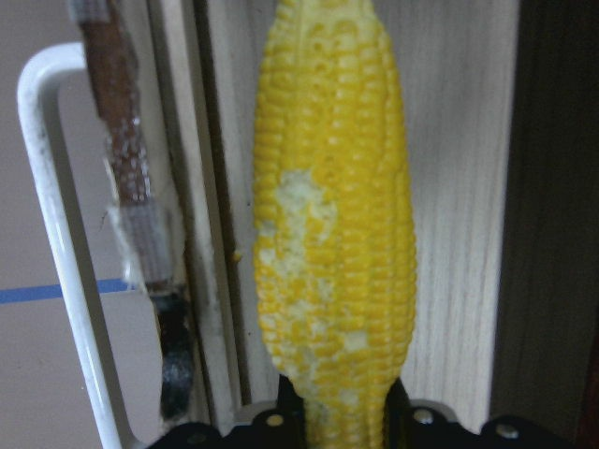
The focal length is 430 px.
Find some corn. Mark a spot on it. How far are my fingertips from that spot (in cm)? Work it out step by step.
Where the fingertips would meet: pixel (335, 381), depth: about 16.0 cm
Corn: pixel (335, 253), depth: about 11.1 cm
Ahead = object depth - fingertip depth = 11.1 - 16.0 = -4.9 cm
Right of the fingertips: about -0.4 cm
Down from the fingertips: about -5.1 cm
Straight-line distance = sqrt(ahead^2 + right^2 + down^2) = sqrt((-4.9)^2 + (-0.4)^2 + (-5.1)^2) = 7.1 cm
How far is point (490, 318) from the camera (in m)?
0.22
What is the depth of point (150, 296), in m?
0.13
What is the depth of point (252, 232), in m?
0.19
